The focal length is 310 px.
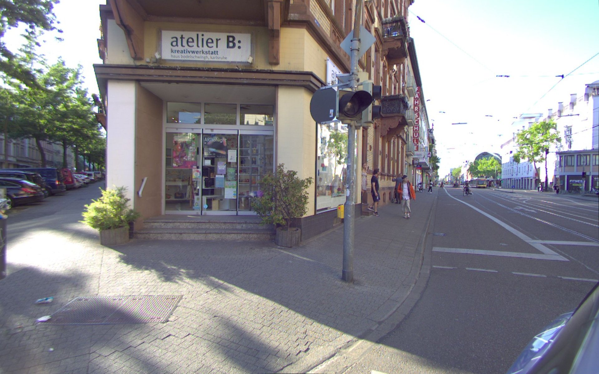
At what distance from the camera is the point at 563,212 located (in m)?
15.5

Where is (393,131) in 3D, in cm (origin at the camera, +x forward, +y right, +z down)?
(1787, 563, -286)

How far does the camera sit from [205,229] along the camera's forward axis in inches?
257

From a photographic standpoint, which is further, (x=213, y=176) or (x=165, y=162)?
(x=213, y=176)

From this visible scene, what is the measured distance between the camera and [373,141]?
14.5 meters

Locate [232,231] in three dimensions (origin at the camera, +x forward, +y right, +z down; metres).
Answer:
(6.48, -1.32, 0.97)

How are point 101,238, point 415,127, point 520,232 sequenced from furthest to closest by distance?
point 415,127 > point 520,232 > point 101,238

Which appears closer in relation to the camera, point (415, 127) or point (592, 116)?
point (415, 127)

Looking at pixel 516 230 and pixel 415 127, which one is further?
pixel 415 127

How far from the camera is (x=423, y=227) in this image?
389 inches

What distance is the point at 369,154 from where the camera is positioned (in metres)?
13.6

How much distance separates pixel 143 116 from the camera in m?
6.65

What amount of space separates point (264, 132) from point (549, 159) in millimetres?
75412

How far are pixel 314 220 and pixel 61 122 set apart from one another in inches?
1311

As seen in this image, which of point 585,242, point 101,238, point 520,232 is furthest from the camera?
point 520,232

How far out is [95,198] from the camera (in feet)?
20.0

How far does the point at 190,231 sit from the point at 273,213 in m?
1.93

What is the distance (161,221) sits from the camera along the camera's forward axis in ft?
22.1

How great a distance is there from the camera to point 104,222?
19.0 feet

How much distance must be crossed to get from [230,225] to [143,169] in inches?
86.6

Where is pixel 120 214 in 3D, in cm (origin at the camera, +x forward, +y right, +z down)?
(613, -347, 59)

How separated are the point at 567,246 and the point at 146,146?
10.1 m

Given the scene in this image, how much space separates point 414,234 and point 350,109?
5.43m
